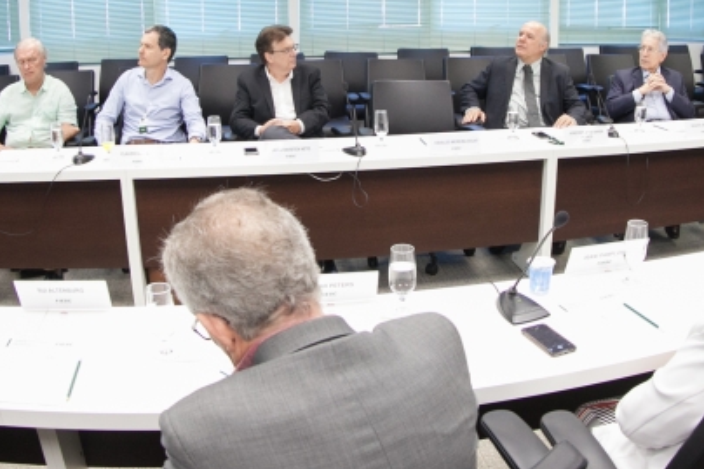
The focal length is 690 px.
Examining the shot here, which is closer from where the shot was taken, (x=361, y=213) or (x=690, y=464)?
(x=690, y=464)

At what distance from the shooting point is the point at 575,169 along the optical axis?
341cm

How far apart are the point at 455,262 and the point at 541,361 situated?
2.31 metres

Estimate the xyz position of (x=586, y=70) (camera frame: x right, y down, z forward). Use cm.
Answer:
(224, -157, 638)

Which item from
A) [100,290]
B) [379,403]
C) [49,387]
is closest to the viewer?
[379,403]

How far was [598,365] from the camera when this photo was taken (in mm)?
1549

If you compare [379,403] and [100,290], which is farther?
[100,290]

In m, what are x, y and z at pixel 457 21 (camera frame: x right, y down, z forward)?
(1.19, -2.40, 7.49)

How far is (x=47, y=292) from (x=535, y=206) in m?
2.34

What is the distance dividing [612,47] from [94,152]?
5786 mm

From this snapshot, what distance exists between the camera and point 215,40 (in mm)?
7266

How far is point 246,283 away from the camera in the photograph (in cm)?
104

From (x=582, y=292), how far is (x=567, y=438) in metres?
0.68

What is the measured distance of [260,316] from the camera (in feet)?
3.45

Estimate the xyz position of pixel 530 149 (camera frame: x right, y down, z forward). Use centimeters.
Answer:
(86, -41, 323)

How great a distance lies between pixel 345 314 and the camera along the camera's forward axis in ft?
5.84

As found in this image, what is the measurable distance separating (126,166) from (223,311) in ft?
7.16

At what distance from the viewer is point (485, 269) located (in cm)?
374

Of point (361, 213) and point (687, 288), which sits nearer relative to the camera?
point (687, 288)

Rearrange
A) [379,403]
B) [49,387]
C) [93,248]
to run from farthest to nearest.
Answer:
1. [93,248]
2. [49,387]
3. [379,403]

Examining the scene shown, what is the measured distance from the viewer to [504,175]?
131 inches

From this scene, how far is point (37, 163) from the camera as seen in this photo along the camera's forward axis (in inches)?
125

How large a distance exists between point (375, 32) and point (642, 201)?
4.45 m
